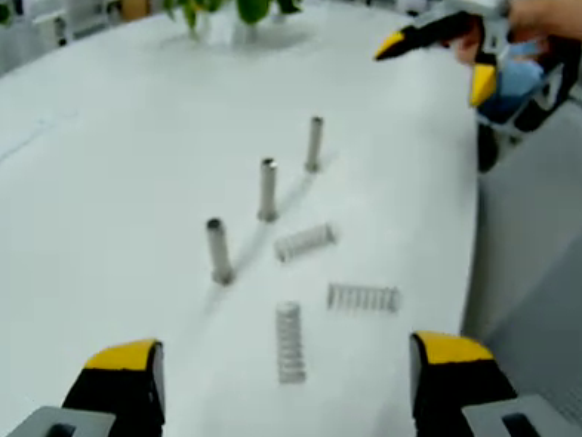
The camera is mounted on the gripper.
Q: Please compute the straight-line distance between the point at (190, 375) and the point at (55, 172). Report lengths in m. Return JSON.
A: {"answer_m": 0.289}
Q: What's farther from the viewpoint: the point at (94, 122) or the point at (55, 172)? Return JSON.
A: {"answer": "point at (94, 122)"}
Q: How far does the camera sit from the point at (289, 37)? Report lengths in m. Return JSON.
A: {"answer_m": 0.725}
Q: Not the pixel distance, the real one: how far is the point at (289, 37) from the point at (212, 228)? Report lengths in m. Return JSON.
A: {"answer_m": 0.720}
